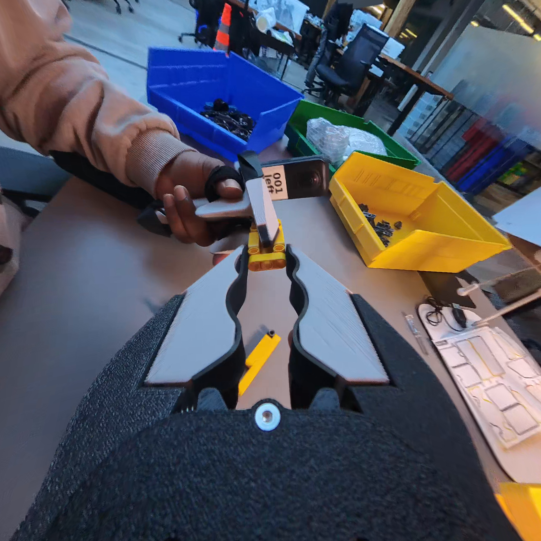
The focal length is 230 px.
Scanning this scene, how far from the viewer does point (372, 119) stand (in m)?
4.349

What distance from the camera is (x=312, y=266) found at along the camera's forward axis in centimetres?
11.3

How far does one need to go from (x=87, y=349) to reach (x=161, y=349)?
168 millimetres

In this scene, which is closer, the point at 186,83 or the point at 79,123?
the point at 79,123

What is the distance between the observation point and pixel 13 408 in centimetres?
15.3

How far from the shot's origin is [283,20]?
2.049m

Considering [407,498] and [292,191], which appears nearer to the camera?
[407,498]

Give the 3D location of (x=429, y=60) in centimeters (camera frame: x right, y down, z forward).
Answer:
(338.2, -446.5, 481.8)

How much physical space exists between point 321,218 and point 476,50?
20.132ft

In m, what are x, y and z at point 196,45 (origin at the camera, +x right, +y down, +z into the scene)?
(-1.054, -3.198, 3.222)

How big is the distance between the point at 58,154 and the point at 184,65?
12.45 inches

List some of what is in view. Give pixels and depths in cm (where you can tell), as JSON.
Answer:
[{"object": "yellow bin", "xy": [415, 216], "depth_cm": 58.3}, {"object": "green bin", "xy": [351, 128]}, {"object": "white mat", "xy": [483, 380], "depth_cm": 31.0}, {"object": "blue bin", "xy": [222, 96]}]

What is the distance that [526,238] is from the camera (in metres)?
0.257

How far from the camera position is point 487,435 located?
265 mm

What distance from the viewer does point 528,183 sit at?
4.201 m

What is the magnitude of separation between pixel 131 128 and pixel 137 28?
13.637ft

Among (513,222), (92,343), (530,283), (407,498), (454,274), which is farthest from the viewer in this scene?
(530,283)

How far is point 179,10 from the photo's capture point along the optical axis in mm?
3974
